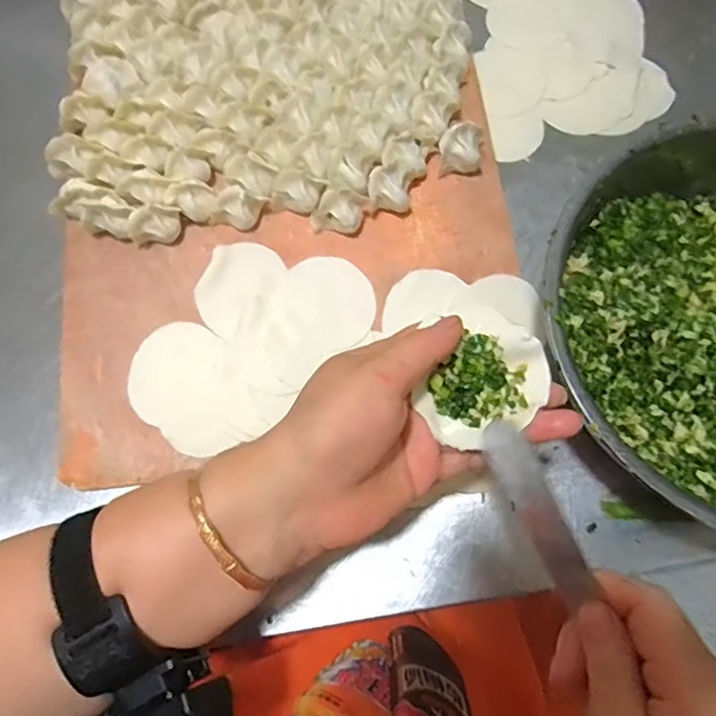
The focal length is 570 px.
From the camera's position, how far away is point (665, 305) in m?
0.391

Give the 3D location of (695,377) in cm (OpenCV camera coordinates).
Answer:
(22.5, 1.3, 38.2)

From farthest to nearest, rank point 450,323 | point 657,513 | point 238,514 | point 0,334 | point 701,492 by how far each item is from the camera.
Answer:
point 0,334 > point 657,513 > point 701,492 > point 450,323 > point 238,514

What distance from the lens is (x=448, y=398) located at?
0.298 m

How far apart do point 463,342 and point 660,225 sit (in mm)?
232

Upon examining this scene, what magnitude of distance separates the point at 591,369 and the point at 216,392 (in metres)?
0.260

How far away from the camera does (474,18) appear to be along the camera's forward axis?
52.8 cm

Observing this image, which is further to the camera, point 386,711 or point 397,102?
point 397,102

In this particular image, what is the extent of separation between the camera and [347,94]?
18.24 inches

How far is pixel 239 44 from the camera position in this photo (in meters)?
0.479

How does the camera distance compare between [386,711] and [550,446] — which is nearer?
[386,711]

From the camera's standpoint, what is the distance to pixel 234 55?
47.9 centimetres

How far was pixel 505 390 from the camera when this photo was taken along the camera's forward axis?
0.967ft

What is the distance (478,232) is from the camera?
1.508ft

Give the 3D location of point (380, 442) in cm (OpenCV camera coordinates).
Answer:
(1.0, 3.7, 25.3)

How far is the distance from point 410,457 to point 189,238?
0.908 feet

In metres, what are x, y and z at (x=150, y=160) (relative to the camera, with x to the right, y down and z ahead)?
(-0.170, -0.161, 0.469)

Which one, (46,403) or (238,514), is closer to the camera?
(238,514)

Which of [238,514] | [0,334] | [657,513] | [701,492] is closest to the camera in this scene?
[238,514]

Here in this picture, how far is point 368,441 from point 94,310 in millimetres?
298

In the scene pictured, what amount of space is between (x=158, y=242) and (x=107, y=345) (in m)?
0.092

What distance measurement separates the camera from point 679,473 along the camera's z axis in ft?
1.194

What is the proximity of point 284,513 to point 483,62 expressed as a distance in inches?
17.73
